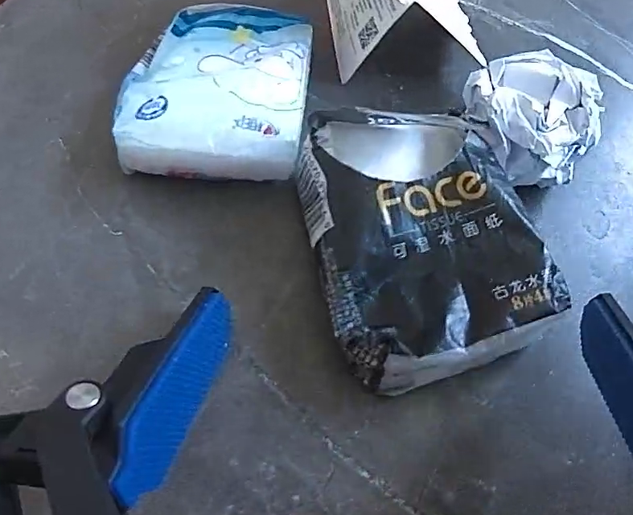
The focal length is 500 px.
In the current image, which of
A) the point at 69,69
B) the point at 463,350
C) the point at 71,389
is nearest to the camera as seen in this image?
the point at 71,389

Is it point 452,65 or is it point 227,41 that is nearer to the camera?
point 227,41

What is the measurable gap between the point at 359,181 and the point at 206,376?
61 millimetres

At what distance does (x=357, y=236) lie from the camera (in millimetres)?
121

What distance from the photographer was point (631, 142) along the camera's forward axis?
0.581 ft

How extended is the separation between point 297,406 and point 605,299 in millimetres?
78

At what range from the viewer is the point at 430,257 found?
119 millimetres

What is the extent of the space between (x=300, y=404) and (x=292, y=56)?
109mm

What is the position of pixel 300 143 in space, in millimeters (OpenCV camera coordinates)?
(-5, -32, 139)

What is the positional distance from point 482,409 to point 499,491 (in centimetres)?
2.3

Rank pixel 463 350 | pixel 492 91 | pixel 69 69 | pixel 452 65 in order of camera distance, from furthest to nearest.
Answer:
pixel 452 65 → pixel 69 69 → pixel 492 91 → pixel 463 350

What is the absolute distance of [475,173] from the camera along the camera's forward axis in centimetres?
12.7

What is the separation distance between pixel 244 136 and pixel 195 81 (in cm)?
2.8

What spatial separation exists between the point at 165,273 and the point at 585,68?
20.7cm

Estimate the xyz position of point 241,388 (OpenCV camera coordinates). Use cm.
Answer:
(-1.9, 3.3, 12.1)

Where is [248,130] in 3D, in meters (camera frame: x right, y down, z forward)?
(-0.020, -0.035, 0.134)

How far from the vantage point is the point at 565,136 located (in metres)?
0.14

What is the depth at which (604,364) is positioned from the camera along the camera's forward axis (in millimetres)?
95

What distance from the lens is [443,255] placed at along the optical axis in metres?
0.12

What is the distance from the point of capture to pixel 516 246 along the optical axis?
0.12m

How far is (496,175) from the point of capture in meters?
0.13

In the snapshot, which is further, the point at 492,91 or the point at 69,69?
the point at 69,69

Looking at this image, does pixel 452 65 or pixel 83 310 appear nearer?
pixel 83 310
